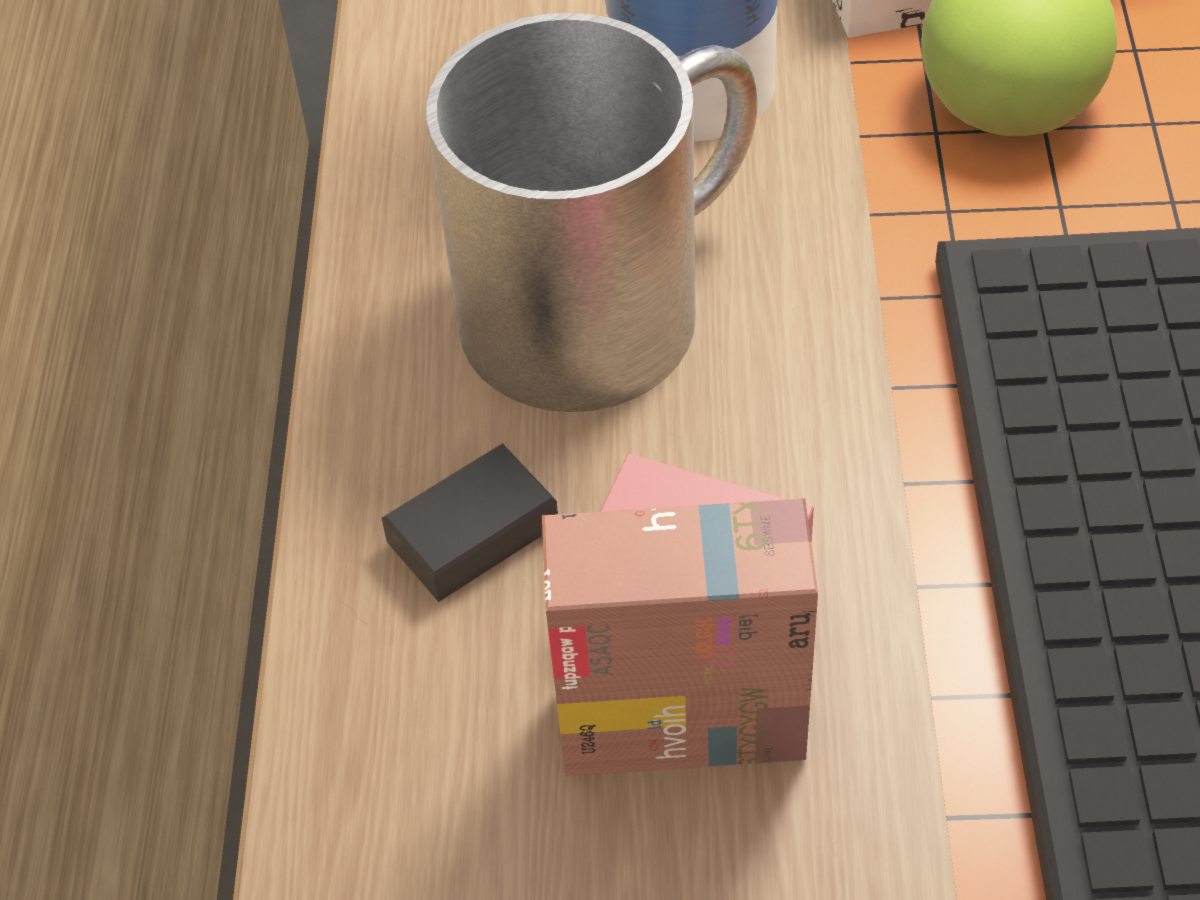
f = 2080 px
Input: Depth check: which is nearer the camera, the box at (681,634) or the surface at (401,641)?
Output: box at (681,634)
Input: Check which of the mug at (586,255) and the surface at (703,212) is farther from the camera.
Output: surface at (703,212)
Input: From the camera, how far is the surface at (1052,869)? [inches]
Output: 21.6
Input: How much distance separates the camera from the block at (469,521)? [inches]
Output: 24.5
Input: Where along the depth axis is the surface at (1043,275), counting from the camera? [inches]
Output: 26.4
